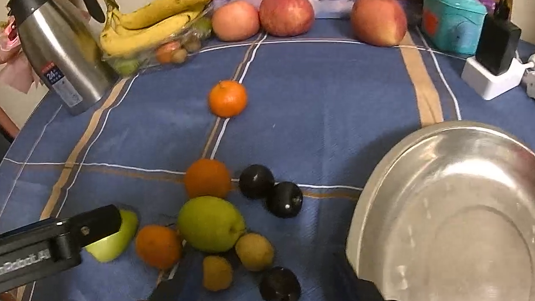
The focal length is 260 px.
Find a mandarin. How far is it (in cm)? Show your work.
Pixel: (227, 98)
Edges: (207, 99), (247, 99)
Size in pixels = 247 − 207 = 40 px
Real size ≈ 3.9 cm
Distance = focal length × real size ÷ size in pixels = 260 × 3.9 ÷ 40 = 25.4 cm
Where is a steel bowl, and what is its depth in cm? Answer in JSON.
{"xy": [477, 250], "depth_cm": 14.2}
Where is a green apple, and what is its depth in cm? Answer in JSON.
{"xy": [210, 223], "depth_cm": 16.5}
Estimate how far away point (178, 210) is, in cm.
21.3
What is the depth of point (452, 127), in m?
0.16
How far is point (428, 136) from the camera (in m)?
0.16
